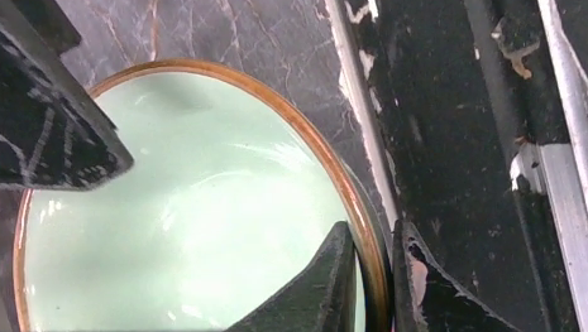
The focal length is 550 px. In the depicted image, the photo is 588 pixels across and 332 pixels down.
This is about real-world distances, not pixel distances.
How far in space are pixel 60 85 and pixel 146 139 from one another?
6.2cm

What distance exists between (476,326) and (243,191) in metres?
0.106

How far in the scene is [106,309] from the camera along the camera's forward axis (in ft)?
0.599

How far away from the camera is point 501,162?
0.504 ft

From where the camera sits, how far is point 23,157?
0.373 ft

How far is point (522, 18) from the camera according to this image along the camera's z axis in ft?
0.462

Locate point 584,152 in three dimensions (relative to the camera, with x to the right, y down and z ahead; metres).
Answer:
(0.078, -0.004, 0.136)

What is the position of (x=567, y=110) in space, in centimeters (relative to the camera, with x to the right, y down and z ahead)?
(7.3, -1.5, 13.7)

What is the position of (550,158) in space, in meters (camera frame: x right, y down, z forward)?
(0.072, -0.002, 0.144)

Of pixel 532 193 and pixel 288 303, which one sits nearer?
pixel 288 303

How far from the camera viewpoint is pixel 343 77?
0.181 meters

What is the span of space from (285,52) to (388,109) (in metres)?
0.044

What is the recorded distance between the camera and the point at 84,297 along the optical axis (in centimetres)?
18.1

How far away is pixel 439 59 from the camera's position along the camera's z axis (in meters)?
0.158

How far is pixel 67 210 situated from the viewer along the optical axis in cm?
17.6

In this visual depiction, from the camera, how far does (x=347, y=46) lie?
0.177 m

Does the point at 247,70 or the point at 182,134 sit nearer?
the point at 182,134

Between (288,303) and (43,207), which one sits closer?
(288,303)

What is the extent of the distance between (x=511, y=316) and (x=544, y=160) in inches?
2.04

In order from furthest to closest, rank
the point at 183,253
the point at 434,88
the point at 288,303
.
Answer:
the point at 183,253 > the point at 434,88 > the point at 288,303

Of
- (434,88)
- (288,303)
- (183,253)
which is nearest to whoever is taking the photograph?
(288,303)

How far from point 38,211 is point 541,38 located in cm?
15.2
